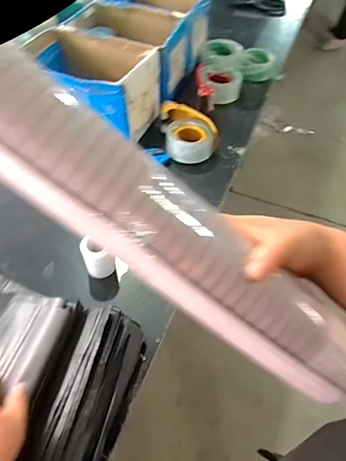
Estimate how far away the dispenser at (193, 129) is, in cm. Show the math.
Edges: (185, 104), (185, 164)
True span ≈ 13.5 cm
Span in pixels = 164 - 104 = 60 px
Focal length ≈ 360 px
Depth = focal length · true span / span in pixels = 360 · 13.5 / 60 = 81.0 cm
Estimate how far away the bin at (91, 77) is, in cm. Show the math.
Edges: (42, 30), (153, 121)
True span ≈ 32.5 cm
Span in pixels = √((153 - 42)² + (121 - 30)²) = 144 px
Depth = focal length · true span / span in pixels = 360 · 32.5 / 144 = 81.2 cm
